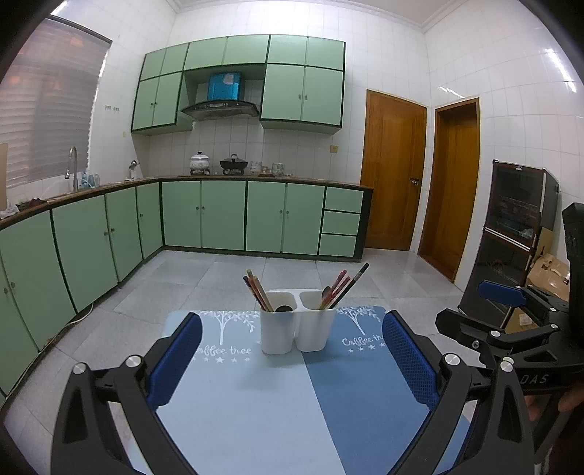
Is the separation between the spot at pixel (411, 189) and the camera under 6 feet?
no
camera to the spot at pixel (327, 154) distance pls
7.9 feet from the camera.
Which is more close to camera, the spot at pixel (338, 67) or the spot at pixel (269, 395)?
Closer: the spot at pixel (269, 395)
